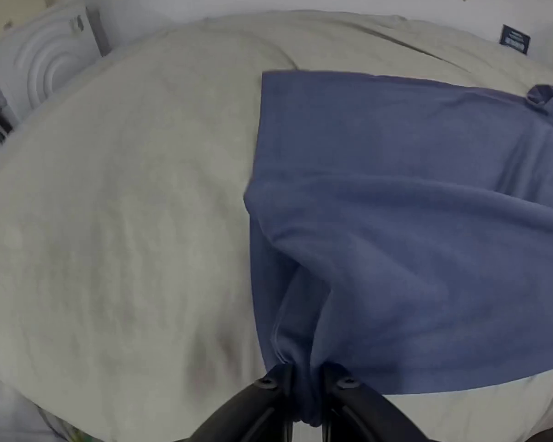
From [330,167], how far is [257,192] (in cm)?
5.7

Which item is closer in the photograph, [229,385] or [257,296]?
[229,385]

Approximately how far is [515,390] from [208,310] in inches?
8.09

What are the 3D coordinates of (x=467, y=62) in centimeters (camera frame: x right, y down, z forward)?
(36.4, -33.4, 36.8)

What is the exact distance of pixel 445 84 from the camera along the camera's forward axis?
26.7cm

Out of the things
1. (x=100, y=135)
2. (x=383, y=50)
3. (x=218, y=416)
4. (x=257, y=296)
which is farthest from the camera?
(x=383, y=50)

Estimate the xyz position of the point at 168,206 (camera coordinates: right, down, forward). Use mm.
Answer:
(-78, -12, 182)

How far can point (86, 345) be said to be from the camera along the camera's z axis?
0.424 feet

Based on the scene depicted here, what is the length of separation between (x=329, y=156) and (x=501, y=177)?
15.4 cm

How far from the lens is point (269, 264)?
0.143 metres

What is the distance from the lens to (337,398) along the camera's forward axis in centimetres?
6.9

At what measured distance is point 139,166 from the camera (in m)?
0.216

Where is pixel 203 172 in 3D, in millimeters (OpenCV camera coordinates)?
(-57, -38, 198)

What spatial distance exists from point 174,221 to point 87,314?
89 millimetres

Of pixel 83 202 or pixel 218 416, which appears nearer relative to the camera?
pixel 218 416

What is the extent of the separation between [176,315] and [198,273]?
28 mm

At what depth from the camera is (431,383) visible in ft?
0.356

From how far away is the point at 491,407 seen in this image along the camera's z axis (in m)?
0.095

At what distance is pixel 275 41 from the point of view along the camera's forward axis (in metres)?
0.410

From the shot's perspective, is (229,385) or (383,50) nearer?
(229,385)

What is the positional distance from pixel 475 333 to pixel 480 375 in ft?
0.093

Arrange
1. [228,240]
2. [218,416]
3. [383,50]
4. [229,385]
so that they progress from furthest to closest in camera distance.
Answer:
[383,50] → [228,240] → [229,385] → [218,416]

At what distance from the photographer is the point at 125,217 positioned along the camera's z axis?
0.595 feet
